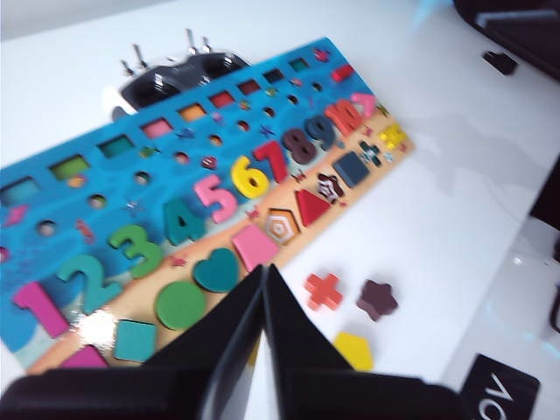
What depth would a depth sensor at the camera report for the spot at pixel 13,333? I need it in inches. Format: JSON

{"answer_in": 11.4}

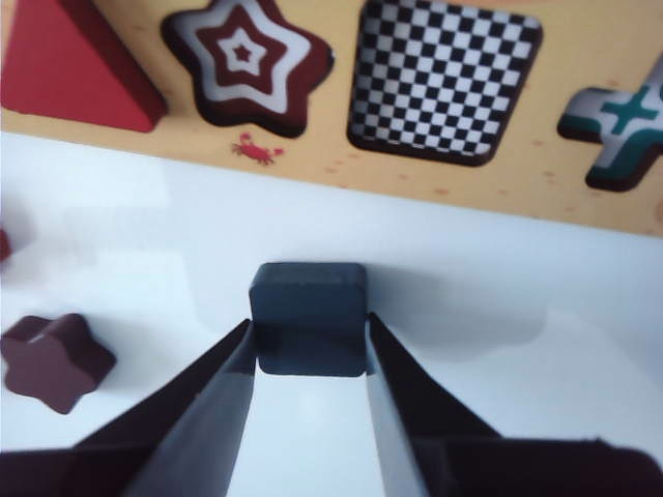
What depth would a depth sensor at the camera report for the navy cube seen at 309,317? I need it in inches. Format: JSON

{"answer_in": 4.8}

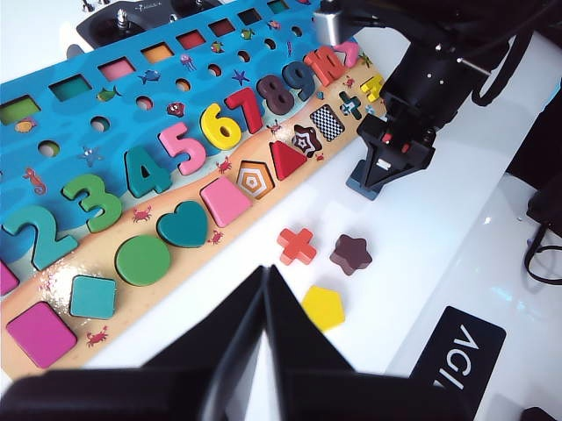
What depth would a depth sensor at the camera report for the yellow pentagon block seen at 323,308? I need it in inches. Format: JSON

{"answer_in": 13.6}

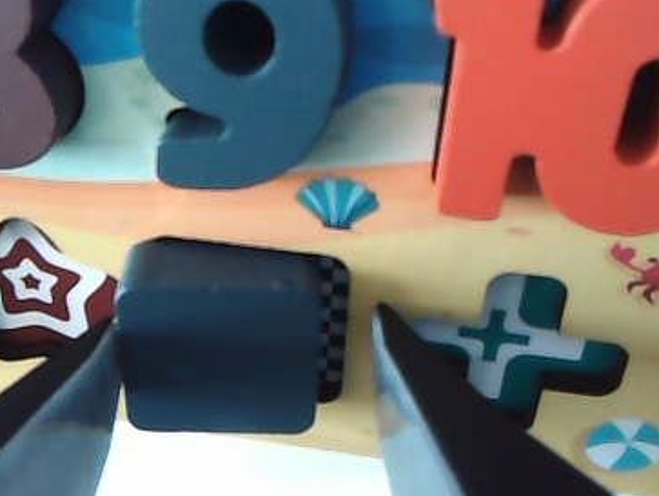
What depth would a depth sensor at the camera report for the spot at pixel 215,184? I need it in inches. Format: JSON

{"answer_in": 4.7}

